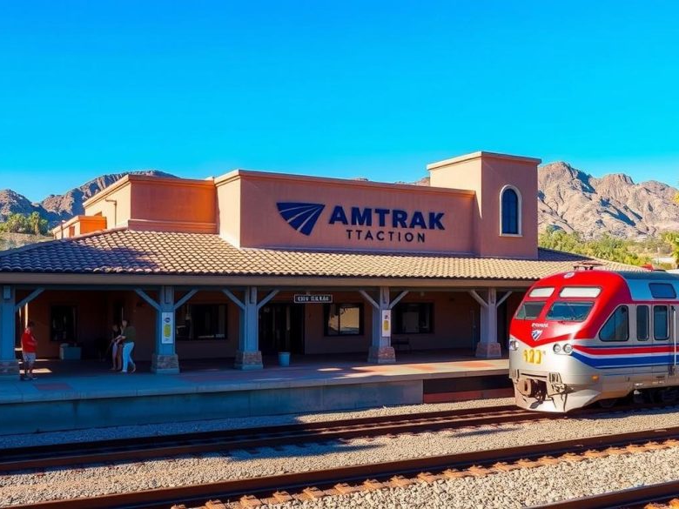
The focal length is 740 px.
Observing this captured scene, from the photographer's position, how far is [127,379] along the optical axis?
16414 millimetres

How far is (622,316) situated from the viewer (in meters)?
14.5

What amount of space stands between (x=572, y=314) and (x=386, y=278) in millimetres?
6009

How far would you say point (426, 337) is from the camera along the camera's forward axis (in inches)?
996

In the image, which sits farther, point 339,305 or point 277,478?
point 339,305

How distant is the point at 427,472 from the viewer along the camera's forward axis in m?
10.2

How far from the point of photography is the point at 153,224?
2223cm

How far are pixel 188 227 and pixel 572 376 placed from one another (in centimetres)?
1300

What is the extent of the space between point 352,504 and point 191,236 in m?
14.4

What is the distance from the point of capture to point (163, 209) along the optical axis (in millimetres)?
22547

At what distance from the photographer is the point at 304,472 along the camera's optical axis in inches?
376

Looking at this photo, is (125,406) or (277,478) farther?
(125,406)

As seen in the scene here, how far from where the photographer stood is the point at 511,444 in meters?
12.4

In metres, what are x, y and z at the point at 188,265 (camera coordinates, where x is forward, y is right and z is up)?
(17.88, -3.67, -0.27)

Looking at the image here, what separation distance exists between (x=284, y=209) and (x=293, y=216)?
0.38 meters

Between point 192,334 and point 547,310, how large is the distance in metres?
11.0

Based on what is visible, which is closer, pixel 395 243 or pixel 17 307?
pixel 17 307

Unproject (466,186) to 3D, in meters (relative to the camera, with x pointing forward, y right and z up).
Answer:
(25.77, 4.41, 2.36)

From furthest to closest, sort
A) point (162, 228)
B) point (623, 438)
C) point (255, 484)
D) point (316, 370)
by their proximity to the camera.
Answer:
point (162, 228), point (316, 370), point (623, 438), point (255, 484)

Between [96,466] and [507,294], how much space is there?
14.5 metres

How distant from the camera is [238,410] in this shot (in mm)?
15484

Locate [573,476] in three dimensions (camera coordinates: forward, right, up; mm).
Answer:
(10297, 3245, -3083)

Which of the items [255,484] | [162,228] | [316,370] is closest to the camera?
[255,484]
